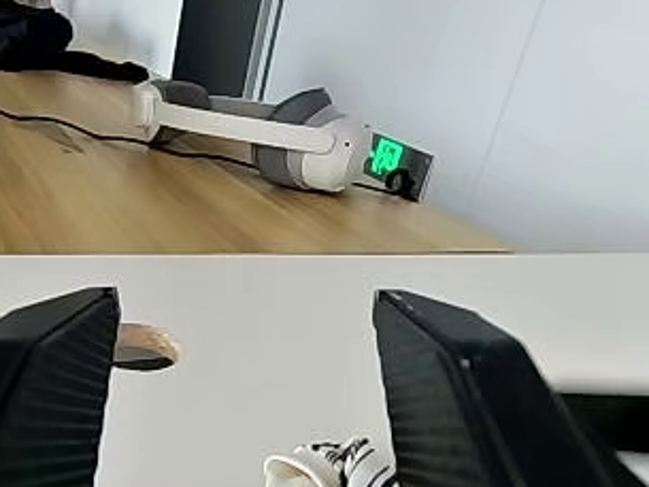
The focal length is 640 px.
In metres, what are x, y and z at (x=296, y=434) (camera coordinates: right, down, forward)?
(-0.014, 0.093, 0.307)

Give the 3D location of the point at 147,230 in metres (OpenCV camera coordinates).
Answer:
(-0.147, -0.011, 0.522)

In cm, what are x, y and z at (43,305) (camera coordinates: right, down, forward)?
(-4.0, 0.9, 8.8)

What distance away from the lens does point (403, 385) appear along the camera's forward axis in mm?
89

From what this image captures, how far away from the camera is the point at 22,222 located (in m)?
0.47

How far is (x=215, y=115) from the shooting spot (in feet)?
2.48

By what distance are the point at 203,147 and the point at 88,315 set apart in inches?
31.06

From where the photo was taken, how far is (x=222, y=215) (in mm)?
620

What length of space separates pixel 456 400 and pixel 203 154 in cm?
78.4

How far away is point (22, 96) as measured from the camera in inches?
33.83

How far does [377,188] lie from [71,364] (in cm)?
80.9

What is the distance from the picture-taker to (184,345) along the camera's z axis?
14.06 inches

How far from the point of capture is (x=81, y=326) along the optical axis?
8.4 cm

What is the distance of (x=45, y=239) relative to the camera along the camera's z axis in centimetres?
45.6

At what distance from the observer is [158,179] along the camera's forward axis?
676 mm
